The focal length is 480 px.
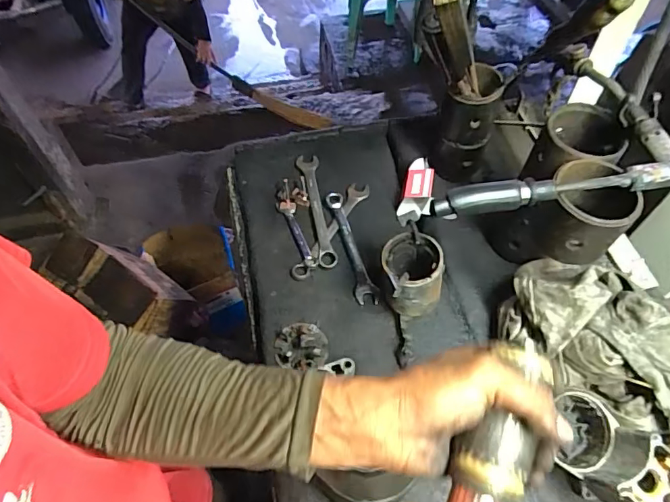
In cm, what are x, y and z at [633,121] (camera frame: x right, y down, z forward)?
(33.0, -14.3, 52.6)

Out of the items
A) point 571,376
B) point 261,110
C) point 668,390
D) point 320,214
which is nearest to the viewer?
point 668,390

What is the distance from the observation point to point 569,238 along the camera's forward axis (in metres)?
0.501

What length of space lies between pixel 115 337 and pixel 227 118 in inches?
95.58

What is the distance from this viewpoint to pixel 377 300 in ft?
2.274

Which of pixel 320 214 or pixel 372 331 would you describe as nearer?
pixel 372 331

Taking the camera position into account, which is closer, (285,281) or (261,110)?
(285,281)

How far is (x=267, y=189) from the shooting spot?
0.816 metres

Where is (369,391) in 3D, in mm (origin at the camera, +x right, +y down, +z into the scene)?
(22, 91, 311)

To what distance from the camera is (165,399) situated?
1.113 feet

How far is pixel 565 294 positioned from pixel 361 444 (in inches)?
14.03

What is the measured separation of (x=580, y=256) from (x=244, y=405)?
398mm

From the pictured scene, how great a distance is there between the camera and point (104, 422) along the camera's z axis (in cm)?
34.6

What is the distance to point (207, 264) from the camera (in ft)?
5.784

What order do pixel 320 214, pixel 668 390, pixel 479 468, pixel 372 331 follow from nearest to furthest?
pixel 479 468, pixel 668 390, pixel 372 331, pixel 320 214

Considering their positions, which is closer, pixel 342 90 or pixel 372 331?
pixel 372 331

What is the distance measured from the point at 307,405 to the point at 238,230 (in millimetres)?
520

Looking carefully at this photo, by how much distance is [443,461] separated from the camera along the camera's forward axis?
0.309 meters

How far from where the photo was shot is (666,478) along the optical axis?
46.9 cm

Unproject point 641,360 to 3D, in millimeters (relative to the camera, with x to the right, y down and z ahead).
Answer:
(317, 113, 492)

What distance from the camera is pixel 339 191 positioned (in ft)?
2.706

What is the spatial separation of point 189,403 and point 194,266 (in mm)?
1487

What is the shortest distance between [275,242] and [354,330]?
195mm
